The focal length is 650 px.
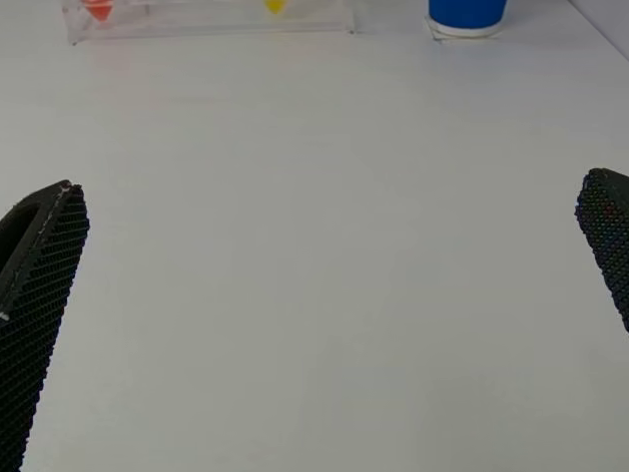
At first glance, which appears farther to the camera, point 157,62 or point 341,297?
point 157,62

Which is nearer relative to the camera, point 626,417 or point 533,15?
point 626,417

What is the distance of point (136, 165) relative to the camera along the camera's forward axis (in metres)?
0.383

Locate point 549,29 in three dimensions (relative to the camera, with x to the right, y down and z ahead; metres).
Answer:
(0.188, -0.166, 0.531)

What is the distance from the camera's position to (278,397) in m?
0.256

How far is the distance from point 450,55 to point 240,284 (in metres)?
0.284

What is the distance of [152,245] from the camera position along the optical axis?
0.327m

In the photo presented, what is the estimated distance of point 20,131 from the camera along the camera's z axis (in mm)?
415

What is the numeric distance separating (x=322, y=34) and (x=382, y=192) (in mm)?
221

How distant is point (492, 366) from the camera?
0.880ft

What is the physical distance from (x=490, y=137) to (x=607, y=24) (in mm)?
195

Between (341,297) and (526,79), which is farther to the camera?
(526,79)

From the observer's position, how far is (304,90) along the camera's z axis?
17.83 inches

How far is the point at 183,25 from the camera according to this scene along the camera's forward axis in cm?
53.8

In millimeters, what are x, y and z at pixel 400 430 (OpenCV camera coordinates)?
(31, 72, 244)

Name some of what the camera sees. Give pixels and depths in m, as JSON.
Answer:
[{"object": "table", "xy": [287, 204], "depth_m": 0.352}]

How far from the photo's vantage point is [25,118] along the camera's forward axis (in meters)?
0.429

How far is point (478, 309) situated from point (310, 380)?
8.3 centimetres
